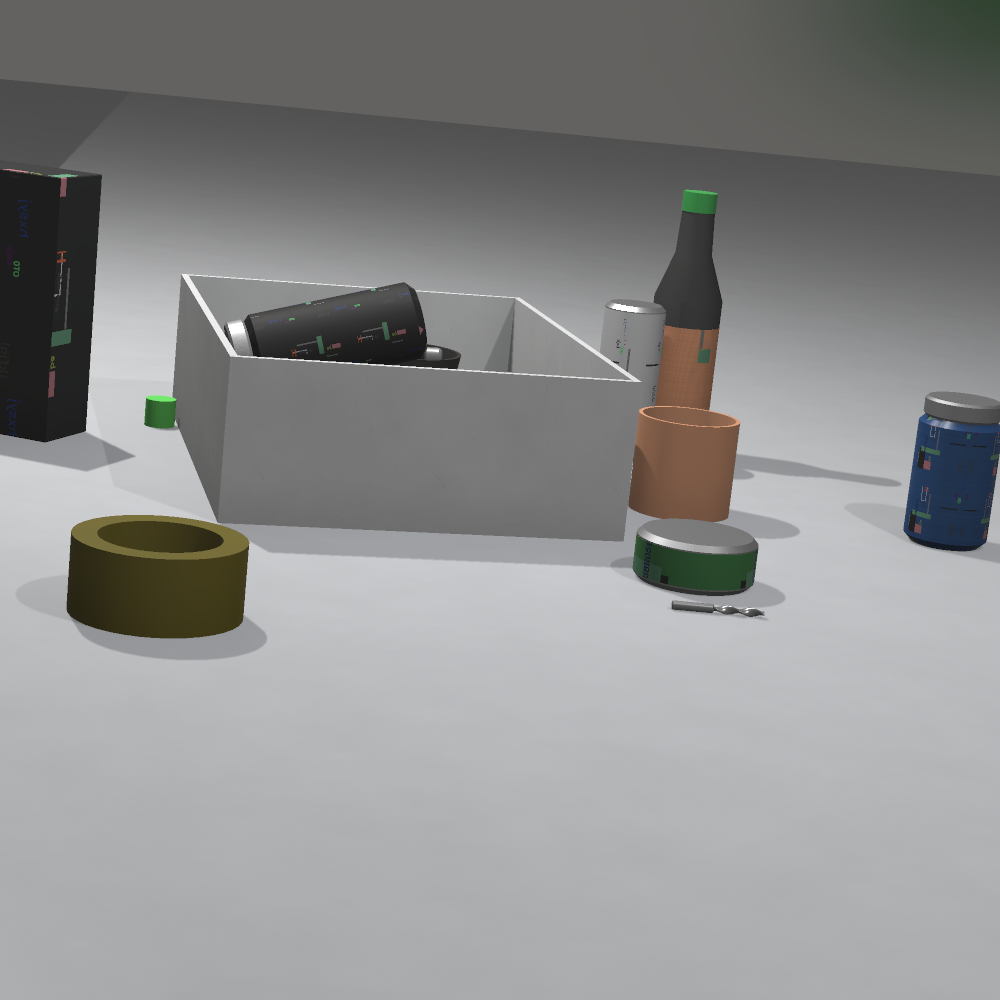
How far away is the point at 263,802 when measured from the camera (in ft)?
3.716

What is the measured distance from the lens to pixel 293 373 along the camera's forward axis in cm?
165.4

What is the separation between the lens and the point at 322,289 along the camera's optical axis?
2.045 meters

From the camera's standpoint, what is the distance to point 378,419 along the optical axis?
167.5 cm

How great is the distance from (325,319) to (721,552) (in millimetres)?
399

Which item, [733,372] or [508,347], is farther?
[733,372]

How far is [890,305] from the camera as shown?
329.5cm

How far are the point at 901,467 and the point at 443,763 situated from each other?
1.010 m

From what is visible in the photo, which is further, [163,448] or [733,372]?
[733,372]

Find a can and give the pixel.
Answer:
(695, 557)

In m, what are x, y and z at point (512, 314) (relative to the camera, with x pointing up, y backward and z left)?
(0.165, -2.087, -0.011)

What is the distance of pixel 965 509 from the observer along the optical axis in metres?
1.805

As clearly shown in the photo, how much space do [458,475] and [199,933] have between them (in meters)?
0.755

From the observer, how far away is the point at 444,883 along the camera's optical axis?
3.464 ft

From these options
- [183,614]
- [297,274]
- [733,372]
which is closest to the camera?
[183,614]

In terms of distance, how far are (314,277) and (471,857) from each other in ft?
6.402

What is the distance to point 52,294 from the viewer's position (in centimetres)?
184.3

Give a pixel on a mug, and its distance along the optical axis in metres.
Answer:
(683, 463), 1.812 metres

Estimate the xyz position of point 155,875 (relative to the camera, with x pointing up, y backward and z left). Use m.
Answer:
(-0.165, -1.031, 0.151)
